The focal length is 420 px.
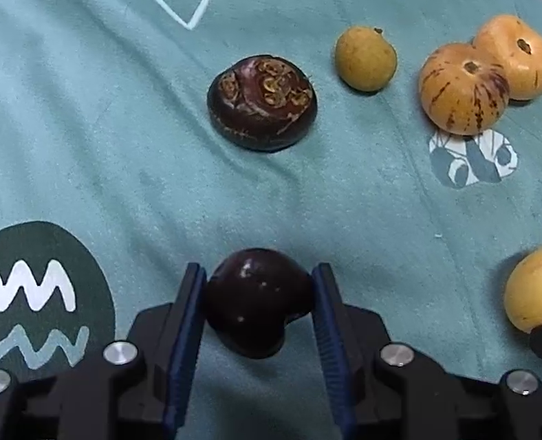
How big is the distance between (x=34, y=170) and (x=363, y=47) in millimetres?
151

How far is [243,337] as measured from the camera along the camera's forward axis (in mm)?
113

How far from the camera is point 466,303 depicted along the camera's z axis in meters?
0.157

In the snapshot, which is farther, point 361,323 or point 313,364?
point 313,364

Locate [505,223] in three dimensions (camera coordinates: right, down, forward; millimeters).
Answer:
(105, 4, 169)

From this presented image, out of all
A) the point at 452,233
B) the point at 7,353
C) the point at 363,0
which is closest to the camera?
the point at 7,353

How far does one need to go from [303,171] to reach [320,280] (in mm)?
66

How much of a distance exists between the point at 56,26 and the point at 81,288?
0.445 ft

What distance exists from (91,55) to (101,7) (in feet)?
0.091

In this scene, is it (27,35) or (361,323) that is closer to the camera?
(361,323)

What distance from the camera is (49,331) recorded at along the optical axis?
0.471 feet

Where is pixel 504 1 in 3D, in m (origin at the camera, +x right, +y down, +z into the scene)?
(0.145, -0.128, 0.204)

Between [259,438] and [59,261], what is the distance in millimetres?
101

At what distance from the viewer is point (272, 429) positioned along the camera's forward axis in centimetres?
14.1

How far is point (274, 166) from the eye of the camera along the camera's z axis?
16.9 cm

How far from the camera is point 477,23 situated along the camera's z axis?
0.645 ft

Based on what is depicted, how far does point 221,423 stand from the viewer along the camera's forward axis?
5.52 inches

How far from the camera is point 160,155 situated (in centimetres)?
16.7

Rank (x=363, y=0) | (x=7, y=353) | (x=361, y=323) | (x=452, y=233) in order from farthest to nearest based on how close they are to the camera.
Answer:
1. (x=363, y=0)
2. (x=452, y=233)
3. (x=7, y=353)
4. (x=361, y=323)

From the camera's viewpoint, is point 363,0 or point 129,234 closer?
point 129,234

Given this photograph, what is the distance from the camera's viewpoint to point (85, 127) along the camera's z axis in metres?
0.168

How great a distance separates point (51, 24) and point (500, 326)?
10.19 inches

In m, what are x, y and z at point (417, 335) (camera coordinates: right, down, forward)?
(0.057, 0.046, 0.153)
